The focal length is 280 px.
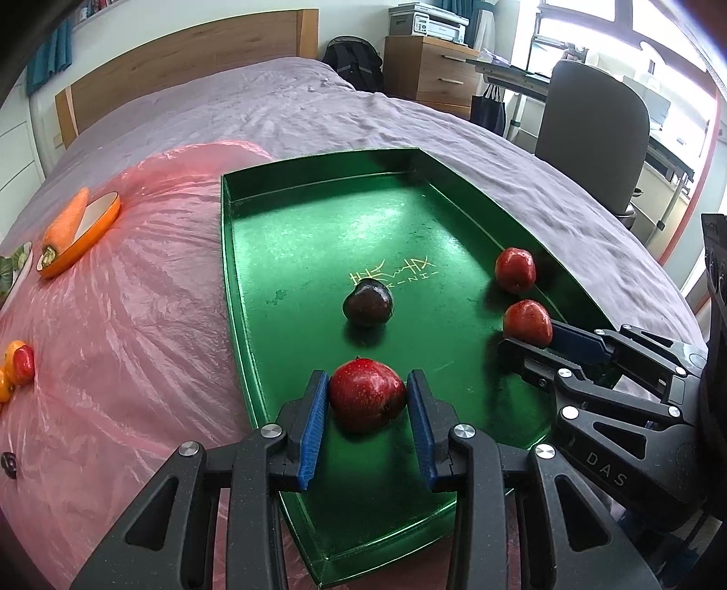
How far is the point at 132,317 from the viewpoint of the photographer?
0.143 m

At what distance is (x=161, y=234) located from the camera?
203mm

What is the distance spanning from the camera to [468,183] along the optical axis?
0.234 meters

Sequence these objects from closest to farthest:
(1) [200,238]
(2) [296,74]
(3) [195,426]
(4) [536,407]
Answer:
(3) [195,426], (4) [536,407], (1) [200,238], (2) [296,74]

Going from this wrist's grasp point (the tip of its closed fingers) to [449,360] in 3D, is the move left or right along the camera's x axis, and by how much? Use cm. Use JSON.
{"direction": "right", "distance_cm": 4.8}

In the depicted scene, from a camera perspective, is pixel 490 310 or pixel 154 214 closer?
pixel 490 310

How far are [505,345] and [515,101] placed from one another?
6.070 ft

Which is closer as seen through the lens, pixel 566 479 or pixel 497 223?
pixel 566 479

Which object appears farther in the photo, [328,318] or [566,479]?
[328,318]

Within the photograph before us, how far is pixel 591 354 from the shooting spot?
123 millimetres

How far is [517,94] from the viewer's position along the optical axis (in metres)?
1.128

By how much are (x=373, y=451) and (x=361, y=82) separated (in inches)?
64.38

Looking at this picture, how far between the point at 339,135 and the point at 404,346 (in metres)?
0.378

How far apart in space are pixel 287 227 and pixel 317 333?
0.109m

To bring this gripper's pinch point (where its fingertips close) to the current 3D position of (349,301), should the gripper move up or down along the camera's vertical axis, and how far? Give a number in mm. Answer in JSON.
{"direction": "up", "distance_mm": 38}

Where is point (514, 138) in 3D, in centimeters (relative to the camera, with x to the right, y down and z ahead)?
(94.5, -106.6, 134.3)

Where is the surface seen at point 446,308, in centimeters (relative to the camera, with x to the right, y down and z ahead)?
(5.3, 0.1, 17.5)

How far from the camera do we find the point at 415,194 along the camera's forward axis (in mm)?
267

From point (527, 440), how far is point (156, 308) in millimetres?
243

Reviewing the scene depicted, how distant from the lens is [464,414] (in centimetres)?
13.2

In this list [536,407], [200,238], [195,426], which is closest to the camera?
[195,426]

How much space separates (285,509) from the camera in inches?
3.07

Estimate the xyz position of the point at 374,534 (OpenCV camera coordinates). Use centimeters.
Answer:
(0.4, 9.9, 9.1)

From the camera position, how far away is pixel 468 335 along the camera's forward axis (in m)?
0.163

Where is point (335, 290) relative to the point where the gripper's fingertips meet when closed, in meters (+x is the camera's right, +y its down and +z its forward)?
(-0.019, -0.046, 0.048)

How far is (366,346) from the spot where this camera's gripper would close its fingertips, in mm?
27

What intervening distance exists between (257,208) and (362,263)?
0.399ft
